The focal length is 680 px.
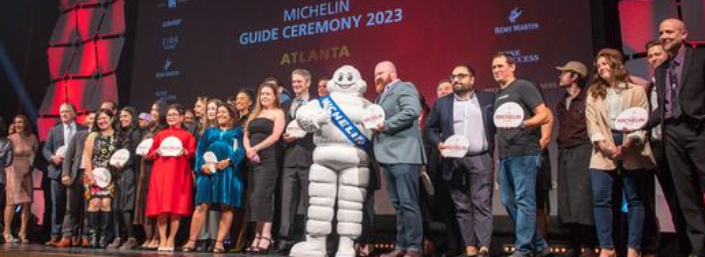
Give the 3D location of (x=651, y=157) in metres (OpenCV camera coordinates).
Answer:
(1.80, 0.18, 4.13)

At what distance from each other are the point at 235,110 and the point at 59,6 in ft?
18.2

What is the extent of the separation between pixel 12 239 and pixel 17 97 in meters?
3.46

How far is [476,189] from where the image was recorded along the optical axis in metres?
4.74

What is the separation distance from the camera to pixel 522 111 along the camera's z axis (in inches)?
177

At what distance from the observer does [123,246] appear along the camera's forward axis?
6174 mm

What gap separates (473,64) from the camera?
21.5 feet

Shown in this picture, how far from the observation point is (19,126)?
25.3 feet

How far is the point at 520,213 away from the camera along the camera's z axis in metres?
4.47

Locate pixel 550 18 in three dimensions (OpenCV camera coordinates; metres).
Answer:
(1.78, -0.99, 6.16)

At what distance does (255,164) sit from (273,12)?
9.21ft

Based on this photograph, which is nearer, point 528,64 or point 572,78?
point 572,78

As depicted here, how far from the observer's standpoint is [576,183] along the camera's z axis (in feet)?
15.9

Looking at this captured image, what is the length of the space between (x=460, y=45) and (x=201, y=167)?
2772 mm

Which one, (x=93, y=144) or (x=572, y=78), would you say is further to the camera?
(x=93, y=144)

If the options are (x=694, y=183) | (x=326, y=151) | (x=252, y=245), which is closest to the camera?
(x=694, y=183)

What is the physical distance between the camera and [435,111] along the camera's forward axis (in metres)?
5.07

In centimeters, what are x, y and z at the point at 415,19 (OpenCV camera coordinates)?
(64, -110, 694)

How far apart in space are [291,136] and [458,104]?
57.4 inches

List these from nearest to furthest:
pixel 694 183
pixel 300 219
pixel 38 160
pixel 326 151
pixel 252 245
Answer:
pixel 694 183 → pixel 326 151 → pixel 252 245 → pixel 300 219 → pixel 38 160

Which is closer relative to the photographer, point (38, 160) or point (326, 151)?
point (326, 151)

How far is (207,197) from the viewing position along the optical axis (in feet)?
18.1

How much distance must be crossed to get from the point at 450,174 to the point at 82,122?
6105 millimetres
